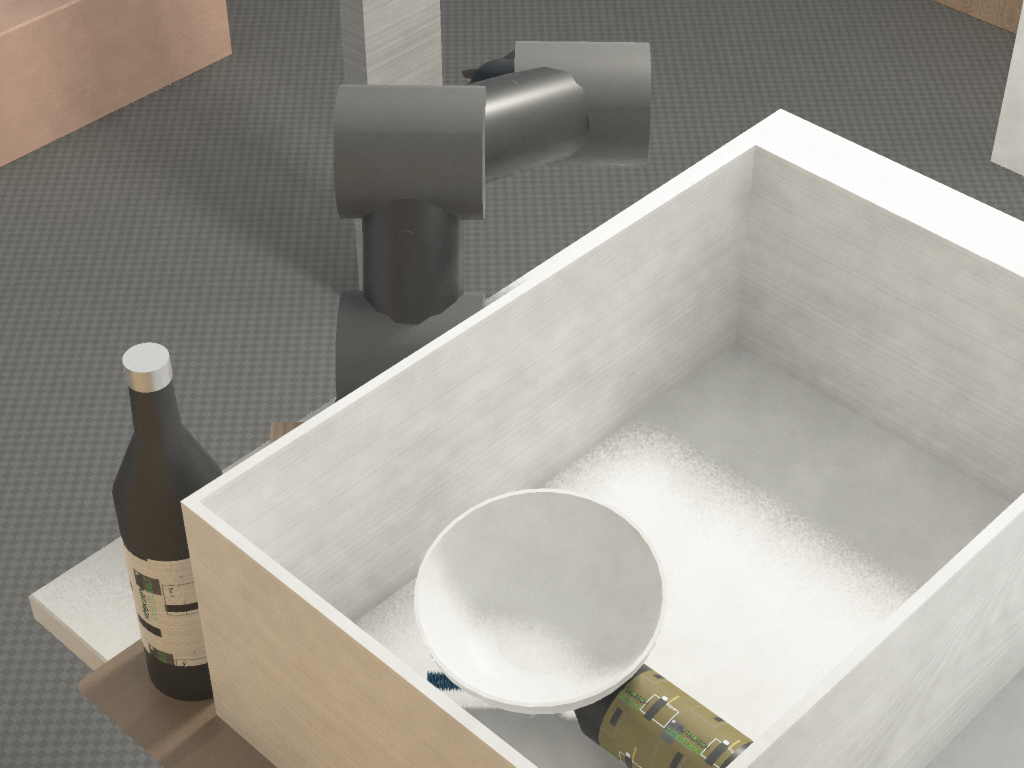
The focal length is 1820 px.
- distance from camera to the bowl at (540, 600)?
A: 4.4 ft
B: 2.4 ft
C: 1.3 ft
- A: 4.4 ft
- What's the distance to the bottle at (160, 526) from the camera position?
A: 4.0 ft
B: 8.0 ft
- A: 4.0 ft
- Camera-to-spot at (876, 622) range?
A: 4.6 ft
B: 29.6 ft
C: 15.9 ft
D: 8.6 ft
- A: 4.6 ft
- From the camera, how far is the spot at (303, 77)?
A: 2.4 ft
B: 5.2 ft
C: 11.5 ft
- C: 11.5 ft
- Tell me the distance from the viewpoint to the spot at (900, 374).
A: 5.0 ft
B: 7.1 ft
- A: 5.0 ft
